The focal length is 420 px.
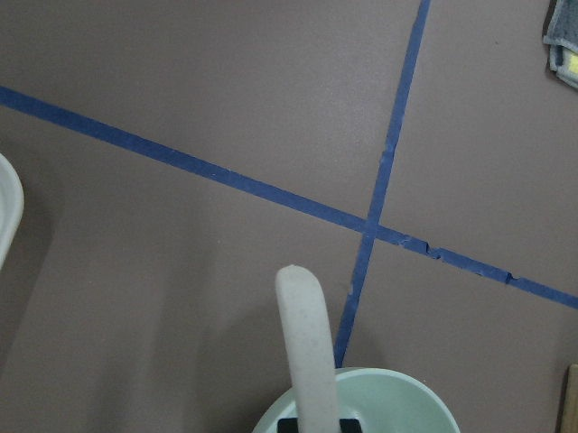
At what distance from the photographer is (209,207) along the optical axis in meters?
0.26

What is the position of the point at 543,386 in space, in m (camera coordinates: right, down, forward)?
(0.200, 0.132, 0.329)

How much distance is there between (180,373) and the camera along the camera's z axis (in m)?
0.24

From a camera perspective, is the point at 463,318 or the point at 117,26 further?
the point at 463,318

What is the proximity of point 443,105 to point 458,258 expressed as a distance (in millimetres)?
117

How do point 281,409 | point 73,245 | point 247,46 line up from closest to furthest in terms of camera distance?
point 281,409 < point 73,245 < point 247,46

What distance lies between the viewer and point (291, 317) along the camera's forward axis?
123 mm

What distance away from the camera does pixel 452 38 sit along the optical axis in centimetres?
33.0

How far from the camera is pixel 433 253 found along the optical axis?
30.7 cm

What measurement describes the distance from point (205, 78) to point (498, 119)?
0.23 meters

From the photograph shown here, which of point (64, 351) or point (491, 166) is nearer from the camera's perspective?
point (64, 351)

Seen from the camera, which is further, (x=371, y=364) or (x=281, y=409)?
(x=371, y=364)

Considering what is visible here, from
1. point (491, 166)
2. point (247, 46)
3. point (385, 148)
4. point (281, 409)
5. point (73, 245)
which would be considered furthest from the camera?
point (491, 166)

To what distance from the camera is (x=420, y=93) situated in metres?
0.32

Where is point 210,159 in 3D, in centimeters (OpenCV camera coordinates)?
(-4.9, -3.7, 26.0)

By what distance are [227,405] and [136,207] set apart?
0.13 m

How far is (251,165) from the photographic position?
0.27 m

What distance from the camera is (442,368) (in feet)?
0.99

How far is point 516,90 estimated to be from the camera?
34.6 centimetres

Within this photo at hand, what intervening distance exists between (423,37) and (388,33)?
0.03 metres

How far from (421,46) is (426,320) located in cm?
20.5

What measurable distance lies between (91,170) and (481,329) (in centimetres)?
28.9

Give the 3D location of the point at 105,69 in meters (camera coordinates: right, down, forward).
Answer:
(-0.108, -0.088, 0.245)
